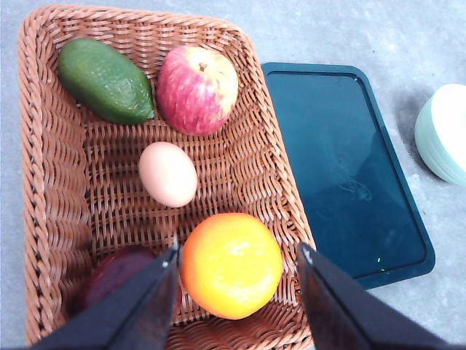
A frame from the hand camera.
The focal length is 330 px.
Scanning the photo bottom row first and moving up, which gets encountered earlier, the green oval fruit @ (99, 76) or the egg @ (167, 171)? the egg
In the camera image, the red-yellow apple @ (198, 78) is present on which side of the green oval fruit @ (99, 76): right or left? right
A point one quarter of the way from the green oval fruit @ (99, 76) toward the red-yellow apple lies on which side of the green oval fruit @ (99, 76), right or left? right
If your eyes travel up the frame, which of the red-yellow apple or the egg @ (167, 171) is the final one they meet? the red-yellow apple
